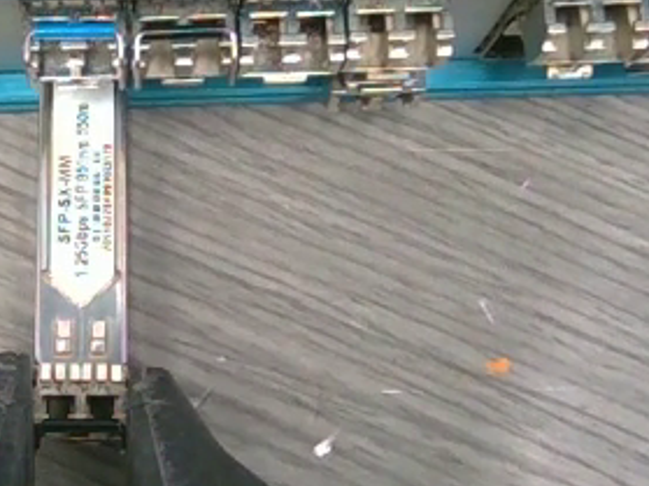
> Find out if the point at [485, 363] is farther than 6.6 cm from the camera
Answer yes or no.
Yes.
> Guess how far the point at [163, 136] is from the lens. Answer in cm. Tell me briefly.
The camera is 16.2 cm from the point at [163, 136].
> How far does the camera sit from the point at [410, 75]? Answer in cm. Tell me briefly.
The depth is 14.7 cm.
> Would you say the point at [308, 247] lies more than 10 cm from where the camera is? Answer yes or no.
Yes.
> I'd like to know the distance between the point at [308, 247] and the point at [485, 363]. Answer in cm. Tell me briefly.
Straight line: 3.2 cm.
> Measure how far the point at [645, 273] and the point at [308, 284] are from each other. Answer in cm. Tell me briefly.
It comes to 5.2 cm.
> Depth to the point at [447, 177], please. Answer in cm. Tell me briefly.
Looks like 16.8 cm.
